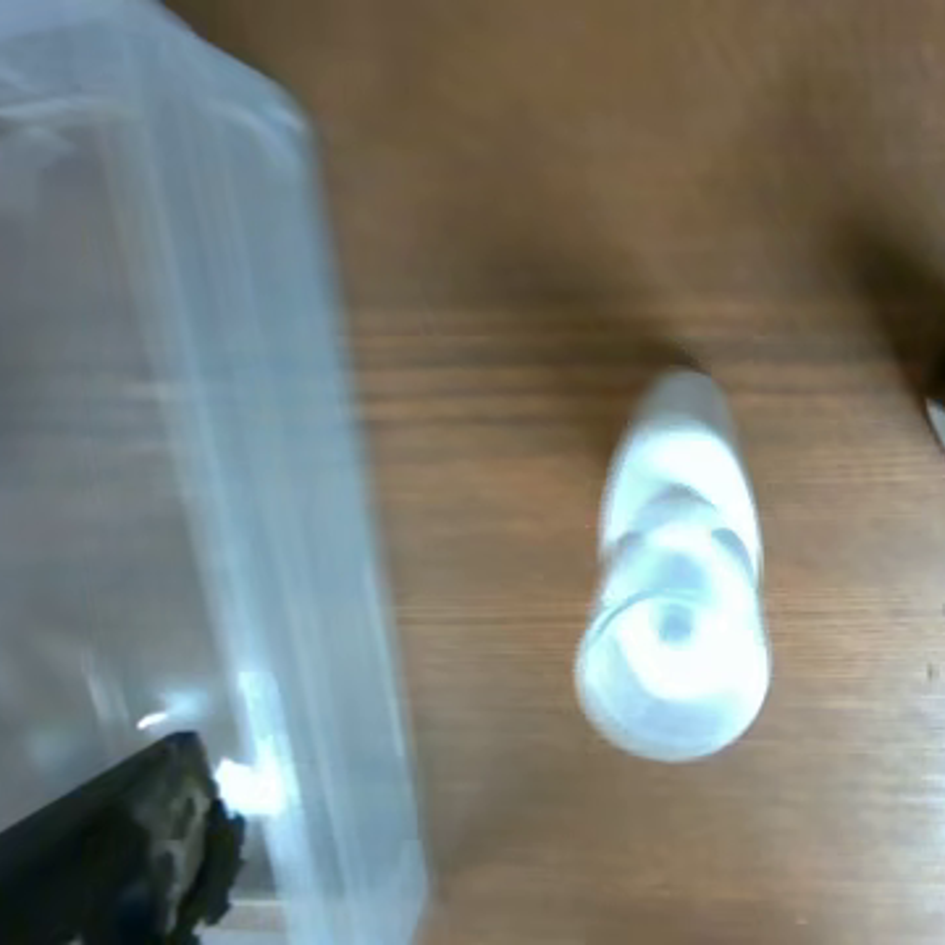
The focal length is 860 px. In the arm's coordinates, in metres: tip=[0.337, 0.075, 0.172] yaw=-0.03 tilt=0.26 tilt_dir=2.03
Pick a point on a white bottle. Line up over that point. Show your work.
White bottle: at (675, 660)
Spot straight below the gripper: (610, 638)
Offset right in the picture ≈ 0.010 m
Offset up in the picture ≈ -0.003 m
Picture right, in the arm's axes = (cos(yaw), sin(yaw)) = (cos(-0.03), sin(-0.03)) = (1.000, -0.030)
Picture up, in the arm's axes = (-sin(yaw), cos(yaw)) = (0.030, 1.000)
Move = offset right × picture right + offset up × picture up = 0.010 × (1.000, -0.030) + (-0.003) × (0.030, 1.000) = (0.010, -0.003) m
Goal = tip + move = (0.337, 0.075) + (0.010, -0.003) = (0.347, 0.072) m
Distance to move = √(0.010² + (-0.003)²) = 0.010 m
Lined up before the move (within 0.02 m)? 0.010 < 0.02, so yes
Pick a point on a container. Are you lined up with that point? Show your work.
Container: at (51, 421)
Spot straight below the gripper: (610, 638)
Offset right in the picture ≈ -0.209 m
Offset up in the picture ≈ 0.011 m
Picture right, in the arm's axes = (cos(yaw), sin(yaw)) = (cos(-0.03), sin(-0.03)) = (1.000, -0.030)
Picture up, in the arm's axes = (-sin(yaw), cos(yaw)) = (0.030, 1.000)
Move = offset right × picture right + offset up × picture up = -0.209 × (1.000, -0.030) + 0.011 × (0.030, 1.000) = (-0.209, 0.017) m
Goal = tip + move = (0.337, 0.075) + (-0.209, 0.017) = (0.128, 0.092) m
Distance to move = √((-0.209)² + 0.017²) = 0.210 m
Lined up (within 0.02 m)? 0.210 ≥ 0.02, so no
